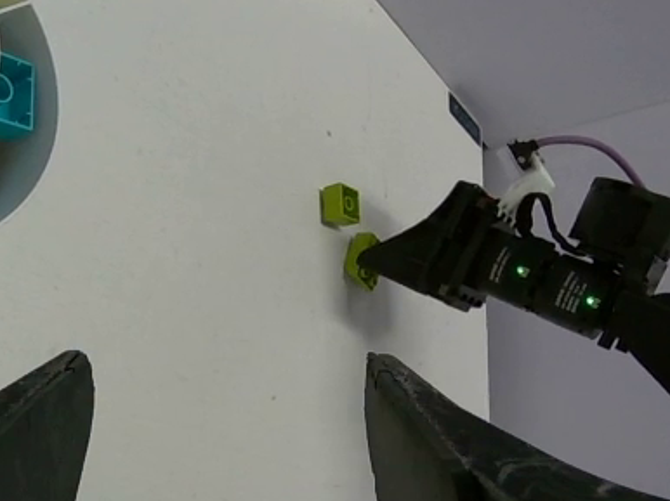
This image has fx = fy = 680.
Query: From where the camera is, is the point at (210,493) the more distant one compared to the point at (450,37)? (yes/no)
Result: No.
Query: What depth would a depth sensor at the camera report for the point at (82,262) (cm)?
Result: Roughly 39.7 cm.
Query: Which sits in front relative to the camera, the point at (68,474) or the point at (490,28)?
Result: The point at (68,474).
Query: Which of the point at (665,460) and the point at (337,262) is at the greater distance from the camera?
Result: The point at (665,460).
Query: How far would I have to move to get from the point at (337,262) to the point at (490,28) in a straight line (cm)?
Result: Roughly 39.8 cm.
